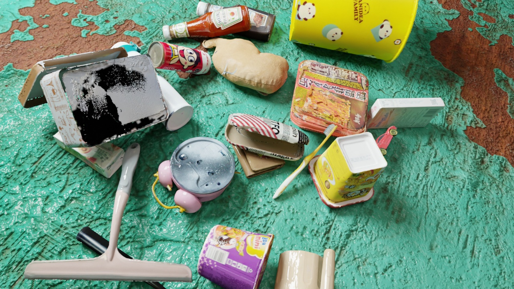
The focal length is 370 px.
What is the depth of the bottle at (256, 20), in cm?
92.9
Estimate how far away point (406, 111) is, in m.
0.806
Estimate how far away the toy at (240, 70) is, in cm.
83.6
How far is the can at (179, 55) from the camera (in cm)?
78.4
